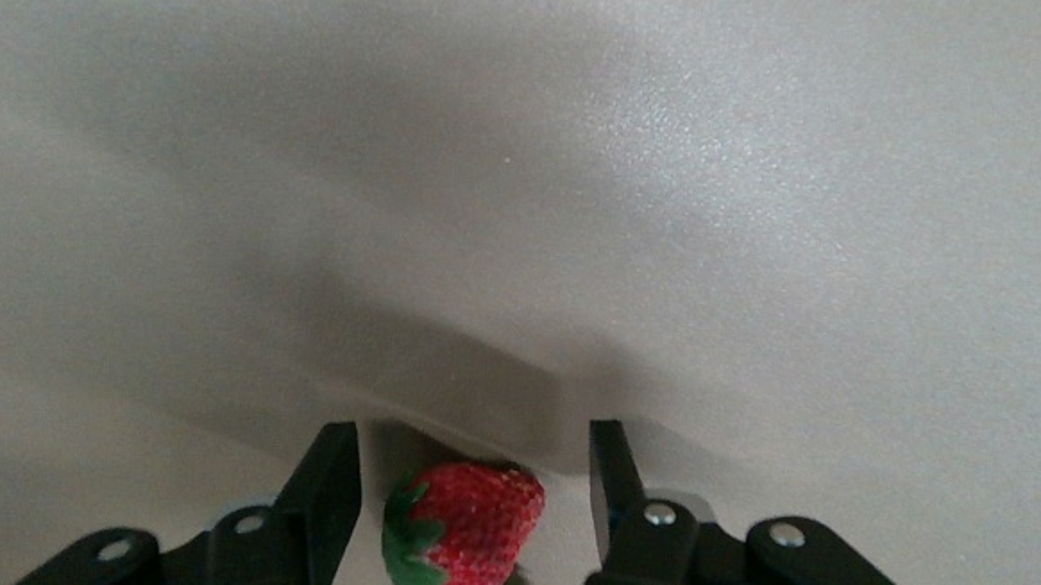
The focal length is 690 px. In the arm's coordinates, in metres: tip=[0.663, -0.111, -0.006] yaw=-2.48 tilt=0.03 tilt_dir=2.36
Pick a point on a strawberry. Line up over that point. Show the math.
Strawberry: at (464, 525)
Spot straight below the gripper: (475, 474)
Gap right in the image ~ -0.001 m
Gap up in the image ~ -0.005 m
Image right, in the arm's axes = (cos(yaw), sin(yaw)) = (cos(-2.48), sin(-2.48)) = (-0.789, -0.614)
Image up, in the arm's axes = (-sin(yaw), cos(yaw)) = (0.614, -0.789)
Move = gap right * image right + gap up * image up = -0.001 * (-0.789, -0.614) + (-0.005) * (0.614, -0.789) = (-0.002, 0.005) m
New position = tip + move = (0.663, -0.111) + (-0.002, 0.005) = (0.661, -0.106) m
Length of the move = sqrt((-0.002)**2 + 0.005**2) = 0.005 m
Already lined up (within 0.02 m)? 0.005 < 0.02, so yes
